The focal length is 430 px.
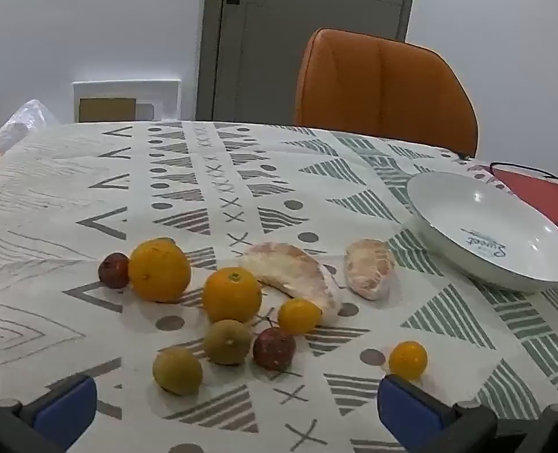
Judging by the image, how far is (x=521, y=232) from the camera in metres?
0.445

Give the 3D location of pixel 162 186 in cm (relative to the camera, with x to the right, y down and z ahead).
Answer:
(-11.6, -4.2, 41.6)

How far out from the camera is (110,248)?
1.055 feet

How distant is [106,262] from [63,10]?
1647mm

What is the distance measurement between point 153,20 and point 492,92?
1303 millimetres

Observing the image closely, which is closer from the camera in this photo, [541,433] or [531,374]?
[541,433]

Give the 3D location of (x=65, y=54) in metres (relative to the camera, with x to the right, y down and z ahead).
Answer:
(-0.863, -0.747, 1.521)

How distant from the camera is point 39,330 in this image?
231 millimetres

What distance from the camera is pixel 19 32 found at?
1412 millimetres

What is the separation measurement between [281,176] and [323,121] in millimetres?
395

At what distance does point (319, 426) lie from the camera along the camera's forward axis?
0.698ft

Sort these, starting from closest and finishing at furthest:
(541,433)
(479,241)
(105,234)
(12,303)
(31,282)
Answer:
(541,433)
(12,303)
(31,282)
(105,234)
(479,241)

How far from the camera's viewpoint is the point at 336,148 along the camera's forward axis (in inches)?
22.97

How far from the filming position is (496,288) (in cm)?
36.2

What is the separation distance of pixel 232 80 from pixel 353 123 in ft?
3.266

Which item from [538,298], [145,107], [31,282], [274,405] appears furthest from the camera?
[145,107]

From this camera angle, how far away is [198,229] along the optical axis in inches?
14.23

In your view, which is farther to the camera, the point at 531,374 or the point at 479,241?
the point at 479,241

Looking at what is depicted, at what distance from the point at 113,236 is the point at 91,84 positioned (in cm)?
153.5

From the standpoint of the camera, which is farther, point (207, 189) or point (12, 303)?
point (207, 189)

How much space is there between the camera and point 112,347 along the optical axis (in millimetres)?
235

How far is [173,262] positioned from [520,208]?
0.413 metres

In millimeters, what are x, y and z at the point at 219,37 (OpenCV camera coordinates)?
(-229, -792, 1642)
